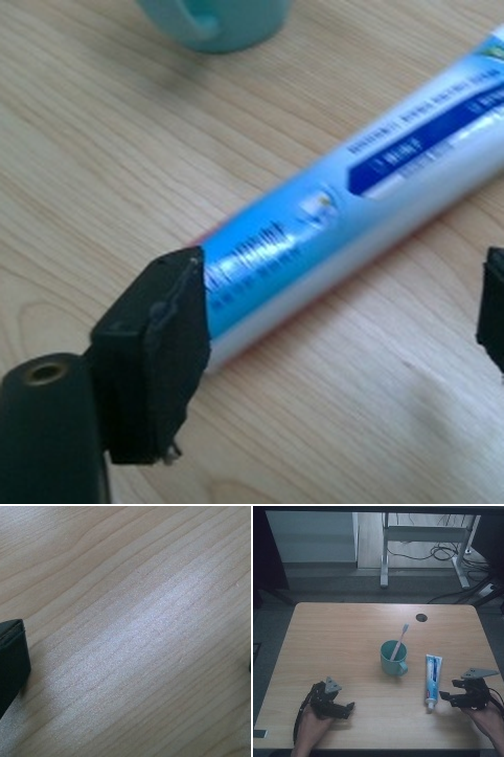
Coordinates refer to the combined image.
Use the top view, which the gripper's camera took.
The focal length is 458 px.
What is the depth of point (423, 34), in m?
0.220
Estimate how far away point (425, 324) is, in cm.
15.5
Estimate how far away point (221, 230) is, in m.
0.141
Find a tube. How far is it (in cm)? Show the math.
Pixel: (403, 166)
Edge pixels: (342, 143), (404, 234)
Size in the image = √((404 − 342)² + (234 − 143)²) = 110 px
True size ≈ 3.8 cm
Distance from the camera = focal length × true size ÷ size in the image = 458 × 3.8 ÷ 110 = 15.8 cm
